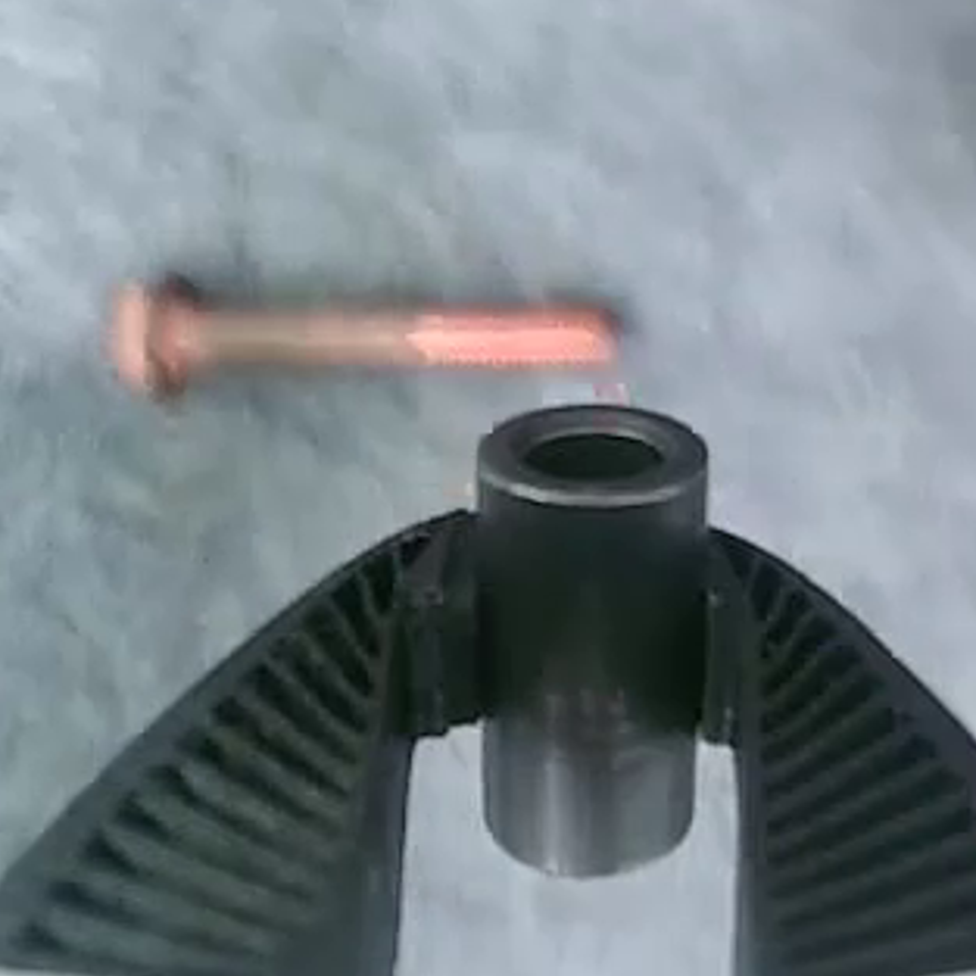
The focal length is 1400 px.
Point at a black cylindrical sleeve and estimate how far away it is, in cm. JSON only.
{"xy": [587, 675], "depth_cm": 11.8}
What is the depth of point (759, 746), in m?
0.102
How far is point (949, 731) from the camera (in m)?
0.101
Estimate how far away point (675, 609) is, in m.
0.119
